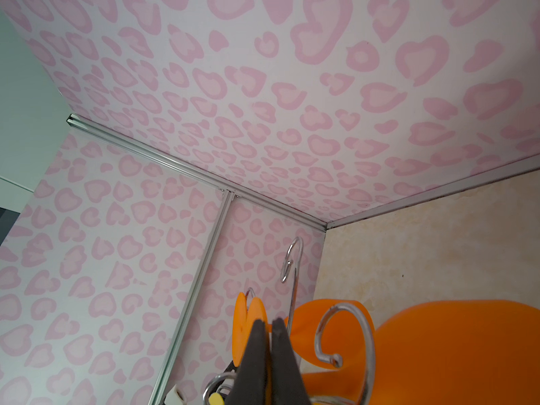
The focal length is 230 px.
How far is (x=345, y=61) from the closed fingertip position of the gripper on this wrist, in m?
0.355

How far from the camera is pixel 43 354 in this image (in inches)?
23.73

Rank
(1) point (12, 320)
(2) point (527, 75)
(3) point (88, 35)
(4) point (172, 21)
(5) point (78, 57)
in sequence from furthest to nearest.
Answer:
1. (1) point (12, 320)
2. (5) point (78, 57)
3. (3) point (88, 35)
4. (4) point (172, 21)
5. (2) point (527, 75)

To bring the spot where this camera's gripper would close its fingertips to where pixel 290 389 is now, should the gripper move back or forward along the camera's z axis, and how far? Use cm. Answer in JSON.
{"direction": "back", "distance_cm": 3.4}

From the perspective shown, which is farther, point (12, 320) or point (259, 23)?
point (12, 320)

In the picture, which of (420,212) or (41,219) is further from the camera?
(41,219)

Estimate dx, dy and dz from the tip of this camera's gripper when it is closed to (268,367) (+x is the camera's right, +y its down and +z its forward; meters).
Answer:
(0.002, -0.001, -0.020)

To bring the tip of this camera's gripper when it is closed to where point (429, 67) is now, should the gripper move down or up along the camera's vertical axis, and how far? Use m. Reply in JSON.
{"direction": "up", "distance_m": 0.216}

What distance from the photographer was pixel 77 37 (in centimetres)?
45.4

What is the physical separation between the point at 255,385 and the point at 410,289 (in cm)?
50.0

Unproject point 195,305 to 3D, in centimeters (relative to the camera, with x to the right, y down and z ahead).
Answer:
(-24.6, 32.0, 74.1)

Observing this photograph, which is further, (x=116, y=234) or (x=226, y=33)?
(x=116, y=234)

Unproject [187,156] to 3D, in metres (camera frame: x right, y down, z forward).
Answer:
(-0.281, -0.145, 0.770)

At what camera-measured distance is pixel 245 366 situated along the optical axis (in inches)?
2.69

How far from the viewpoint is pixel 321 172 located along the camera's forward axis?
606mm

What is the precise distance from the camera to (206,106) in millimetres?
518

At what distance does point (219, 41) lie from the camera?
0.365 m

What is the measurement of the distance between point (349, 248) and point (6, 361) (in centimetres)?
97.4

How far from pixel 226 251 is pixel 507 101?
29.41 inches

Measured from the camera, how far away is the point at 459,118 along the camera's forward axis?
0.350 metres

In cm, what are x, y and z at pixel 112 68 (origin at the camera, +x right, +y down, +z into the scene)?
(-35.4, -28.0, 50.3)

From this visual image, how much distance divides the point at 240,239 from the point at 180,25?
2.014 ft

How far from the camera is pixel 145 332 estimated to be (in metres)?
0.684

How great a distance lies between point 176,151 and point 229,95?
1.245 feet

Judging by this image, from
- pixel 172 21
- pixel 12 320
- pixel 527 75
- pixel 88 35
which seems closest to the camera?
pixel 527 75

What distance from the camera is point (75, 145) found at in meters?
0.731

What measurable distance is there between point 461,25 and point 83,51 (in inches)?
26.14
